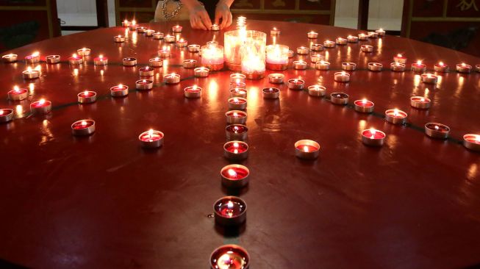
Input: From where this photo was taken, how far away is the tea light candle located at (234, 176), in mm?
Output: approximately 933 millimetres
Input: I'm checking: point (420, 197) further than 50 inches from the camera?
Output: no
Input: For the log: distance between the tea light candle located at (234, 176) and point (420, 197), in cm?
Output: approximately 25.3 centimetres
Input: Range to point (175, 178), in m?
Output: approximately 0.926 metres
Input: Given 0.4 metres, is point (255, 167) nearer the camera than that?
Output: no
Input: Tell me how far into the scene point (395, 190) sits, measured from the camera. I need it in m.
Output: approximately 0.904 metres
